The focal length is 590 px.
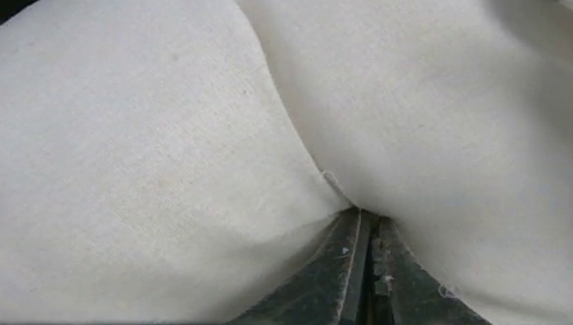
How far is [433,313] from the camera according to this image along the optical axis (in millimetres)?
82

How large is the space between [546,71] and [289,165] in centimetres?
5.9

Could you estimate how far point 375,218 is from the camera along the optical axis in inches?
5.29

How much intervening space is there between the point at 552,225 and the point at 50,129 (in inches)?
4.20

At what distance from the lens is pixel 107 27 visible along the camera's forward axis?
0.128 m

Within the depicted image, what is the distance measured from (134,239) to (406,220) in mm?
57

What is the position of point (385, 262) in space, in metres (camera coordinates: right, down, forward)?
(0.018, 0.018, 0.106)

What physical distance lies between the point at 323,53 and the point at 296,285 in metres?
0.050

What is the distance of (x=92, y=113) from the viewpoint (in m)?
0.121

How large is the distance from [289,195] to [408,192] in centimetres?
2.6

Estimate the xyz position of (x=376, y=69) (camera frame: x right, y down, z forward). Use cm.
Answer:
(1.9, -1.9, 12.1)

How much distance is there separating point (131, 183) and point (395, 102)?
2.17 inches

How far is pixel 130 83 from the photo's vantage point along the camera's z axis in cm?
12.3

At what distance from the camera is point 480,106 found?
0.121 meters

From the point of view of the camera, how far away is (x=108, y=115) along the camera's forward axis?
0.121 meters

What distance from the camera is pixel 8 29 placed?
13.5 cm

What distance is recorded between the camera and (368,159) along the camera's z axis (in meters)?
0.124

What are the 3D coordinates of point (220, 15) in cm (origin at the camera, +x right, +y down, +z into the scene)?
(-1.3, -3.1, 12.6)
